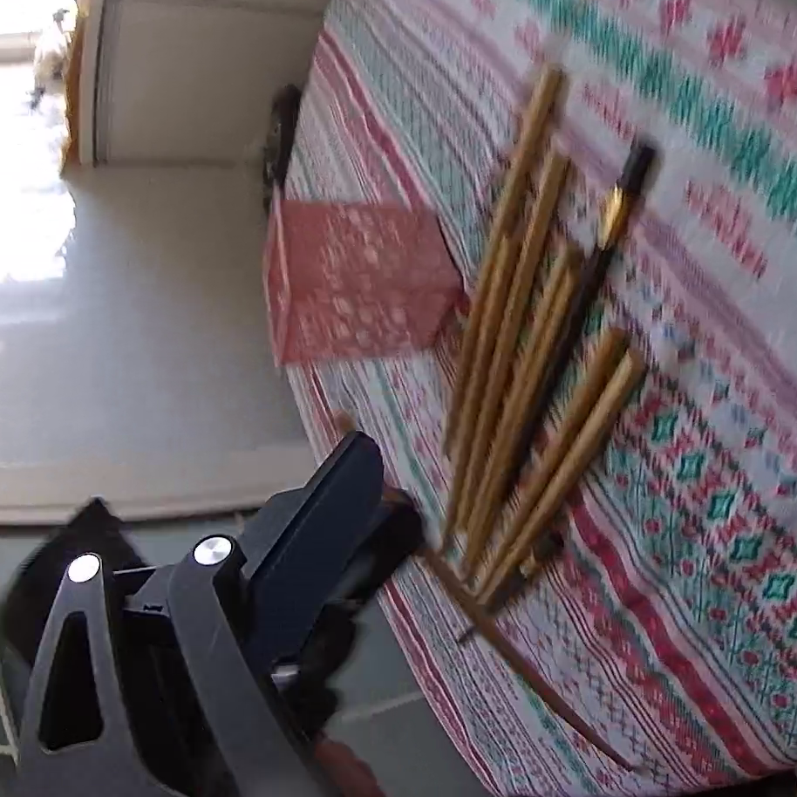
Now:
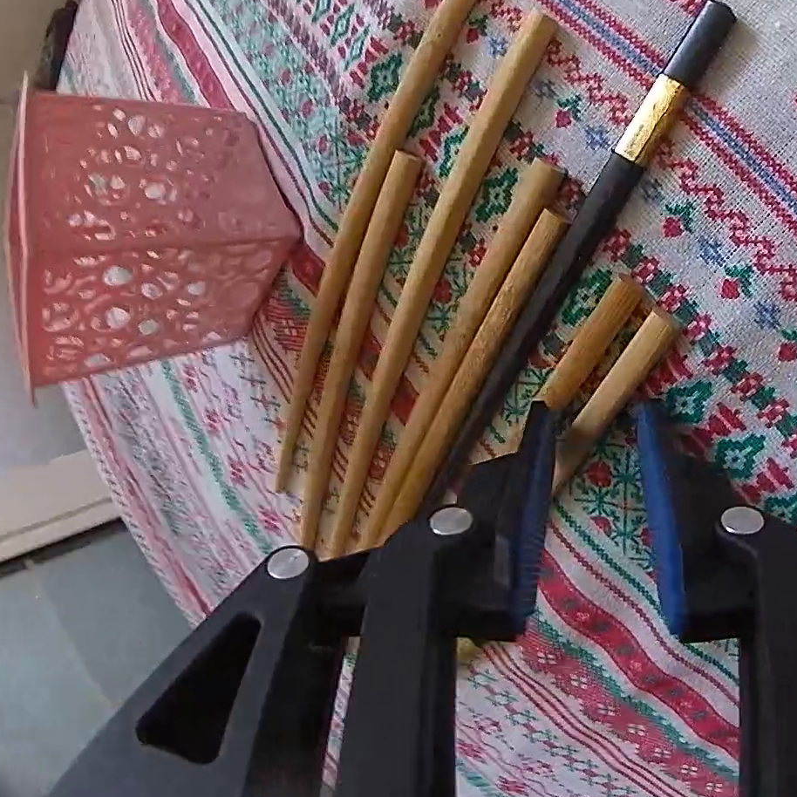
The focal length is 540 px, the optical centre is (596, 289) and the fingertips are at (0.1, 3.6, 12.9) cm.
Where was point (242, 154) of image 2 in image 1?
[426, 235]
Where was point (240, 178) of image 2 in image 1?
[424, 250]
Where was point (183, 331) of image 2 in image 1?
[388, 343]
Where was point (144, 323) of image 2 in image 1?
[361, 336]
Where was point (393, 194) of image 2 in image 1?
[503, 261]
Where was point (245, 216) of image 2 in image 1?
[427, 274]
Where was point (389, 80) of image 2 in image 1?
[499, 192]
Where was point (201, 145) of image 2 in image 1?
[399, 229]
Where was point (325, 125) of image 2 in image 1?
[472, 218]
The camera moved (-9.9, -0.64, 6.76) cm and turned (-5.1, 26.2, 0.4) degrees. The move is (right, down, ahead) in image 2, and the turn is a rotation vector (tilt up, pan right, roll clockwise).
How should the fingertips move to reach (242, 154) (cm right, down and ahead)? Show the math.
Match in image 1: (426, 235)
Lens distortion: too large to triangulate
Depth by eye ≈ 16.6 cm
Right of the camera ≈ -13.3 cm
Down from the camera ≈ -5.1 cm
Offset = (right, down, depth) - fingertips = (-13.3, -5.1, 16.6) - (0.1, 3.6, 12.9) = (-13.4, -8.7, 3.7) cm
Is that point where the fingertips would close? no
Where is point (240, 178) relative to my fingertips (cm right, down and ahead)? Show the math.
Match in image 1: (424, 250)
Lens distortion: too large to triangulate
Depth by eye ≈ 16.0 cm
Right of the camera ≈ -12.8 cm
Down from the camera ≈ -4.0 cm
Offset = (right, down, depth) - fingertips = (-12.8, -4.0, 16.0) - (0.1, 3.6, 12.9) = (-12.9, -7.6, 3.1) cm
Is that point where the fingertips would close? no
